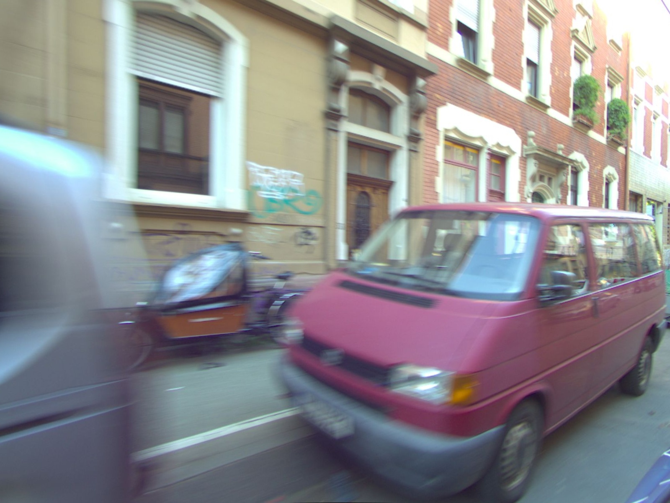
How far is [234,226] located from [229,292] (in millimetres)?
1124

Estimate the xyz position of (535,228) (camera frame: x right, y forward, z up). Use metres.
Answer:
(1.42, 2.92, 0.16)

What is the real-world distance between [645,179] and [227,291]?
19.2 meters

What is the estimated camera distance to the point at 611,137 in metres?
14.5

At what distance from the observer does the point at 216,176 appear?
18.3 ft

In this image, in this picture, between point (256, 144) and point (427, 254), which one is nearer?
point (427, 254)

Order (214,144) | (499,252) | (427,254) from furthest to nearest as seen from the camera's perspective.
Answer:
(214,144) → (427,254) → (499,252)

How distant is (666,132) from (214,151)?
22.8 m

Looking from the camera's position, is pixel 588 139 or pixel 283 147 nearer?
pixel 283 147

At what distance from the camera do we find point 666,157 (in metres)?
19.8

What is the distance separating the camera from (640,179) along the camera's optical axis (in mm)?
16991

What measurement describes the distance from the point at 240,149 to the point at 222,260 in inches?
56.4

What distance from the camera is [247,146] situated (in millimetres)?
5554

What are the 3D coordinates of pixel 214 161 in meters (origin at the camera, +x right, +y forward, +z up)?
(-1.61, 5.50, 1.15)

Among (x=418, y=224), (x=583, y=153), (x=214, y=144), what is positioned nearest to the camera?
(x=418, y=224)

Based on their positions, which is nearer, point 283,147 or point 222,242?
point 222,242

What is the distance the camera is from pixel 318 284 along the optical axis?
3392 millimetres

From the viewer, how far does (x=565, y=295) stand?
3911 millimetres

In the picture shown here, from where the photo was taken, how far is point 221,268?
5.21m

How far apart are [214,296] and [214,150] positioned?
1.86 m

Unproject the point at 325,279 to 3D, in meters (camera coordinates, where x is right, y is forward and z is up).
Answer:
(-0.08, 3.40, -0.22)

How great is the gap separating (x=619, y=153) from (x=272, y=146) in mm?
14943

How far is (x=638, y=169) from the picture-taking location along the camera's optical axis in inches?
658
